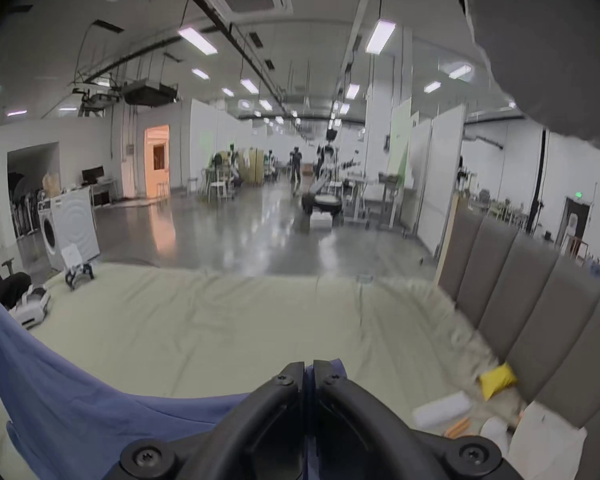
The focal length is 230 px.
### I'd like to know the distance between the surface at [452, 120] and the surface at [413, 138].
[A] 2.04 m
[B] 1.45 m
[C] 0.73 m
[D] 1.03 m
B

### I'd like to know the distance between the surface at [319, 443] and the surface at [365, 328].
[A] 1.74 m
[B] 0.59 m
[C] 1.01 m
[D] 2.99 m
B

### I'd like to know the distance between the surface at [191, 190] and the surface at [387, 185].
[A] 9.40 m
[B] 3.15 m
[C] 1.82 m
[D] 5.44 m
D

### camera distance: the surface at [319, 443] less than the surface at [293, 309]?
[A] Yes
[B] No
A

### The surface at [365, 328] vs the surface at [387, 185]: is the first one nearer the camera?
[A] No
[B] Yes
B

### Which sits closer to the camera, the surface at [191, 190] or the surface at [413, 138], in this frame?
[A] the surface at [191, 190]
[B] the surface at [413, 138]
B

